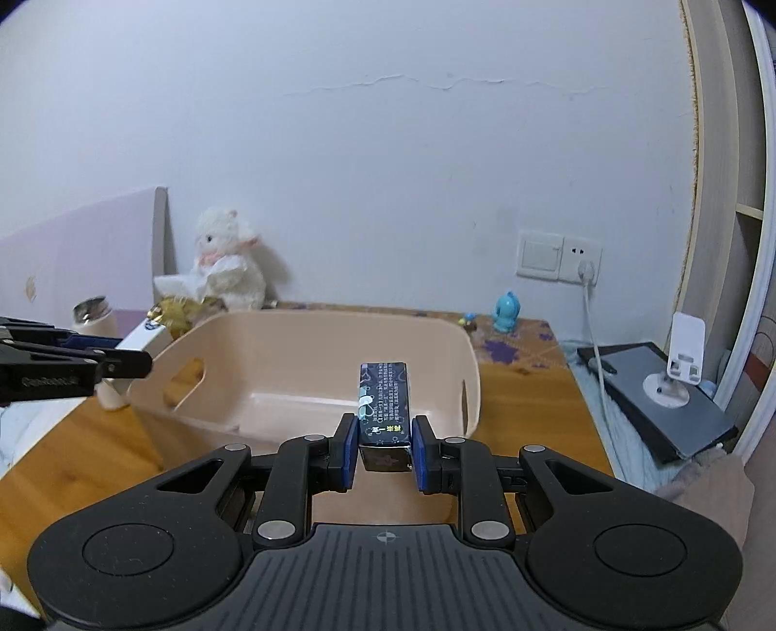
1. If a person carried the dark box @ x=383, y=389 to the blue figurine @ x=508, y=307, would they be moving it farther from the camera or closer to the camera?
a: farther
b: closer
a: farther
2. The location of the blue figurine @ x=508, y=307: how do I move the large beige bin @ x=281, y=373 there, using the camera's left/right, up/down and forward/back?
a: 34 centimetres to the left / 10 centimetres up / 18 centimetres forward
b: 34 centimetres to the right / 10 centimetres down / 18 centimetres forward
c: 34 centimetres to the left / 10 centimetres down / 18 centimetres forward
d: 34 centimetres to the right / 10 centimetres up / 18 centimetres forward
d: 34 centimetres to the right / 10 centimetres up / 18 centimetres forward
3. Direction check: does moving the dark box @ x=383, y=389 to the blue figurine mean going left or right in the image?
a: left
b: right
b: right
